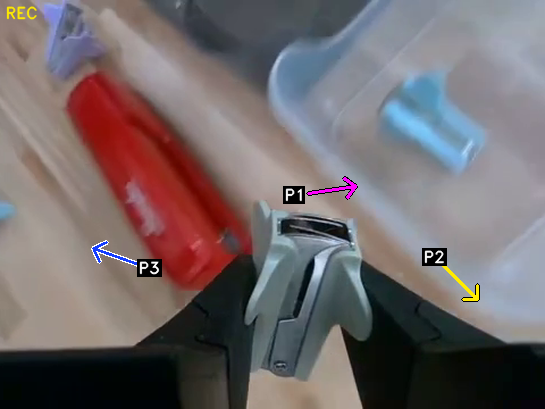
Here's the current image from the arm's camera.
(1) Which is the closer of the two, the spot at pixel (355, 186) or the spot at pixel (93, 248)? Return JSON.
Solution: {"result": "spot at pixel (355, 186)"}
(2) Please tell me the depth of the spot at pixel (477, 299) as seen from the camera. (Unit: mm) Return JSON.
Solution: {"result_mm": 193}
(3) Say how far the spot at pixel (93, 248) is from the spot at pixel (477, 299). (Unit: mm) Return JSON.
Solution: {"result_mm": 257}
